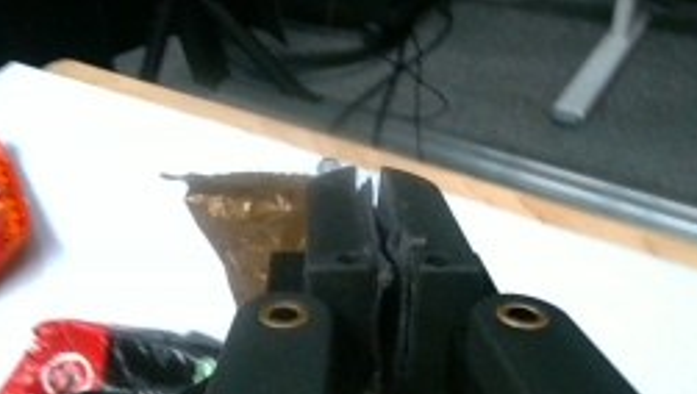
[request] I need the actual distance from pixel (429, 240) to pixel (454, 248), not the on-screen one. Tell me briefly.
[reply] roughly 0.4 cm
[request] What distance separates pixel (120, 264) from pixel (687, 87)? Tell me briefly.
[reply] Close to 144.7 cm.
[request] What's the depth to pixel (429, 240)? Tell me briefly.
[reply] Roughly 8.6 cm from the viewpoint.
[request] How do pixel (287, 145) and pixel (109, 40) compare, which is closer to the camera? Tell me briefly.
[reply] Pixel (287, 145), I think.
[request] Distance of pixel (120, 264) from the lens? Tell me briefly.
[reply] Depth: 40.3 cm.
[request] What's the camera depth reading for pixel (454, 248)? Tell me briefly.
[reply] About 8.5 cm from the camera.
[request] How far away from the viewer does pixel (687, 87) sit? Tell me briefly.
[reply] Around 145.9 cm.
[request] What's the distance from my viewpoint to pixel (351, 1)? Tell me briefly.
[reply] Somewhere near 158.9 cm.
